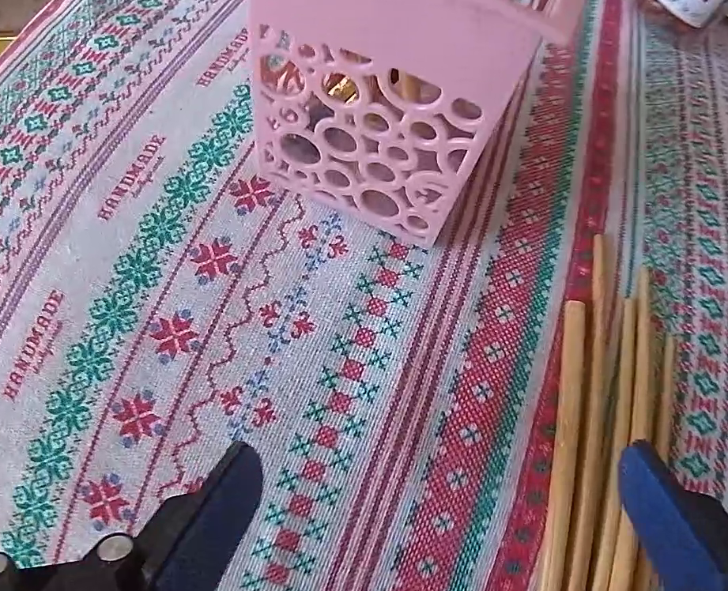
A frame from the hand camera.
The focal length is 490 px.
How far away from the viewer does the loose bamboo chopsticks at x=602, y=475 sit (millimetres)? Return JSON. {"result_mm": 138}
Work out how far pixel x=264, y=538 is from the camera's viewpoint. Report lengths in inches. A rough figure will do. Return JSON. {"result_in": 5}
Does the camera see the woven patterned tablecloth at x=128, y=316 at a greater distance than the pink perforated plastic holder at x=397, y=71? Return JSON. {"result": true}
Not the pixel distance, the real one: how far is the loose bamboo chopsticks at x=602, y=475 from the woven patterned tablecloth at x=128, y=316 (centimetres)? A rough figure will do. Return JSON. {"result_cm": 16}
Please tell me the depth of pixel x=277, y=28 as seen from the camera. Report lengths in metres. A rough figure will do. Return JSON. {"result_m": 0.11}
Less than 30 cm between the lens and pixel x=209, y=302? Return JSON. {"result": true}
